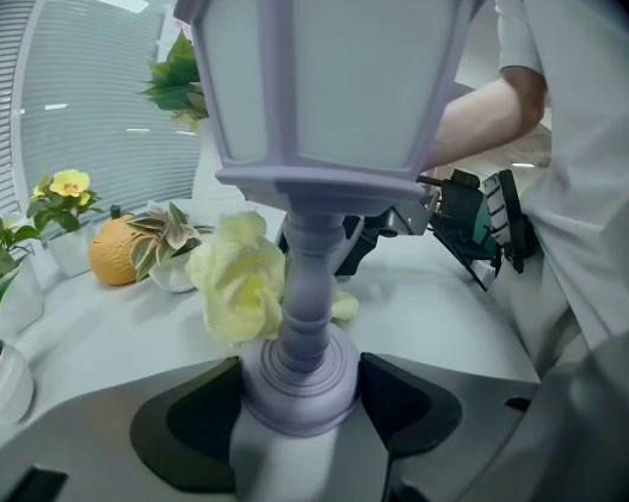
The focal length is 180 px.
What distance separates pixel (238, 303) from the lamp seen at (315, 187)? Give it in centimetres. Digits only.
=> 7.7
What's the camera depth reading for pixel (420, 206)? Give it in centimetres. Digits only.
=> 15.1
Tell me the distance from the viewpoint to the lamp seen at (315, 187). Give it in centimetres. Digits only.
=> 3.5
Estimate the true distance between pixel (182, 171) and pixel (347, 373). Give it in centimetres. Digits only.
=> 105.9
